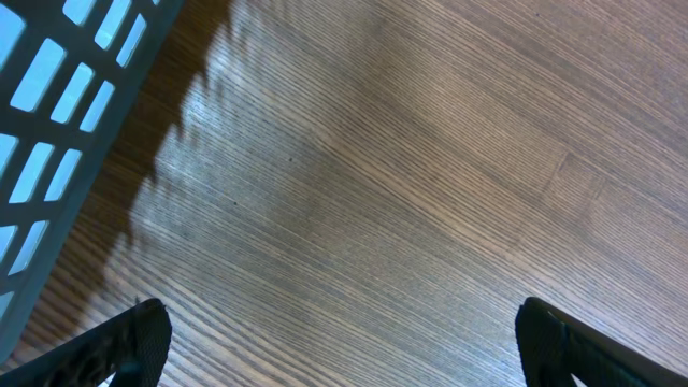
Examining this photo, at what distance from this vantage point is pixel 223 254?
8.76 inches

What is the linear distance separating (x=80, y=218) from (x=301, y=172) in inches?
5.47

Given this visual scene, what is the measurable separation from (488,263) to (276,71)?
7.74 inches

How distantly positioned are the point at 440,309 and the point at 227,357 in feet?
0.469

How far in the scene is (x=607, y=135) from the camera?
261mm

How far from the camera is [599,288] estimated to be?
254 mm

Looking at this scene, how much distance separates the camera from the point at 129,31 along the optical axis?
0.164 meters

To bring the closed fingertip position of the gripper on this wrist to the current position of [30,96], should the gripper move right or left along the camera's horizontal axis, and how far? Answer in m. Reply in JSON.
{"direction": "left", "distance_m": 0.111}

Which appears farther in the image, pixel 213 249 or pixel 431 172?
pixel 431 172

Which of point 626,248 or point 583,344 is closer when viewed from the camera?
point 583,344

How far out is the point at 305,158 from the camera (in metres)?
0.232

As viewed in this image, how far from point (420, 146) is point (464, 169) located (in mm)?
35

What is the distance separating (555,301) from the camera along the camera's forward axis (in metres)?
0.249

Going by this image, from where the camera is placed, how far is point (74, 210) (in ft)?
0.661

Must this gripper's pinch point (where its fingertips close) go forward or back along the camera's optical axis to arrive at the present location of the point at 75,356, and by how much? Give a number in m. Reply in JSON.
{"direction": "back", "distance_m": 0.031}

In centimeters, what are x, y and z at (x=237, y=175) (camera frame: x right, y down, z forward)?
(-6.9, -1.2, 22.6)

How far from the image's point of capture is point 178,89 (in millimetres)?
224

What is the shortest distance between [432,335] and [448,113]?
0.507 feet

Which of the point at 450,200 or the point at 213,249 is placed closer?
the point at 213,249

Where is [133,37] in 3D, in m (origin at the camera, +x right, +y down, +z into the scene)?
(-0.105, -0.078, 0.171)

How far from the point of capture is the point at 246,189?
0.742ft

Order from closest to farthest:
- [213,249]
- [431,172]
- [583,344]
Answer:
[583,344] → [213,249] → [431,172]

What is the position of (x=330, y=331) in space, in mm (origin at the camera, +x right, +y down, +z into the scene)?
(-9, 90, 228)

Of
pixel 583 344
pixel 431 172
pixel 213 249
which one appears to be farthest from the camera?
pixel 431 172

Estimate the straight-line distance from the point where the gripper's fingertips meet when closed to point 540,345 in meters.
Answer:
0.050

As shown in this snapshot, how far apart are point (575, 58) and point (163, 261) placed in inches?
12.81

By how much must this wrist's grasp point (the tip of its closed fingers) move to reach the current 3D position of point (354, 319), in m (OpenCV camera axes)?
(0.007, 0.049, 0.135)
